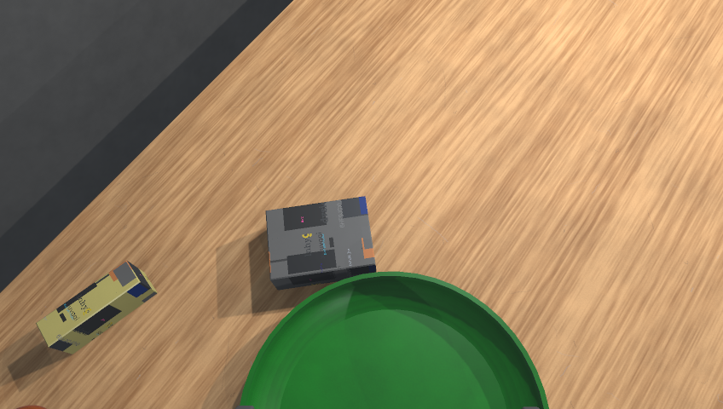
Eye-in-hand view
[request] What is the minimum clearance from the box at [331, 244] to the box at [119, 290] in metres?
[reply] 0.098 m.
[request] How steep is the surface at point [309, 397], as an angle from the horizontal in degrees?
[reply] 0°.
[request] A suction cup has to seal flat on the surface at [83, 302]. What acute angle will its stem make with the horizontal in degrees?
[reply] 90°.
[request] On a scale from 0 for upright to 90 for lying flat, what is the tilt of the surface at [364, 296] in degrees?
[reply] 53°.
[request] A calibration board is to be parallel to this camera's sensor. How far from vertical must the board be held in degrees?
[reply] 66°.
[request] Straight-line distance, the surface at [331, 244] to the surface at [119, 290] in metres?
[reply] 0.162 m.
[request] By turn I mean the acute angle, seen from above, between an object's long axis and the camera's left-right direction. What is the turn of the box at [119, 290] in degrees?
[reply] 38°.
